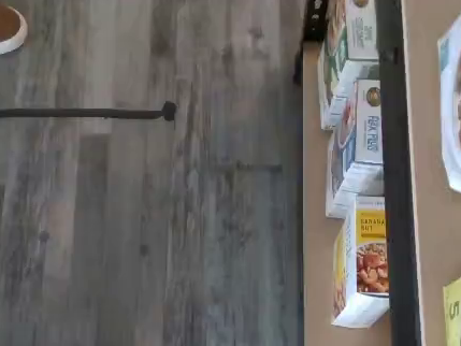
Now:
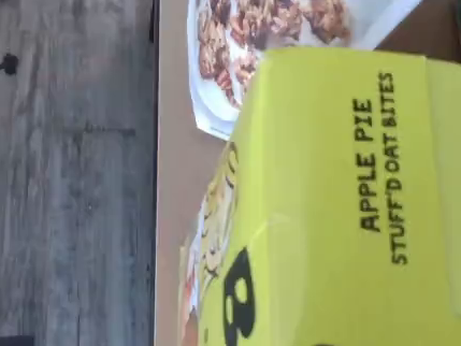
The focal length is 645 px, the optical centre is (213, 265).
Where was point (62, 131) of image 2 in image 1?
[216, 170]
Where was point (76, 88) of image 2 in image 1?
[228, 130]
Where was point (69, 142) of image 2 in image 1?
[222, 179]
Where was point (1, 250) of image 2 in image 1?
[164, 279]
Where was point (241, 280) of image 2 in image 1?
out of view
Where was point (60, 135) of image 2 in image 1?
[214, 174]
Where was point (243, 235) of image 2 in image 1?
out of view
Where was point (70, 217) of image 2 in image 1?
[224, 248]
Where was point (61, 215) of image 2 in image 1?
[217, 246]
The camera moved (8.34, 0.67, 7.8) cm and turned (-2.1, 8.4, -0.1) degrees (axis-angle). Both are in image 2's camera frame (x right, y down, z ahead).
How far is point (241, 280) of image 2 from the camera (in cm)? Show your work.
Same point in image 1: out of view, so can't triangulate
Depth by eye ≈ 13.7 cm
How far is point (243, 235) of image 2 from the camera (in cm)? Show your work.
Same point in image 1: out of view, so can't triangulate
Depth by eye ≈ 13.8 cm
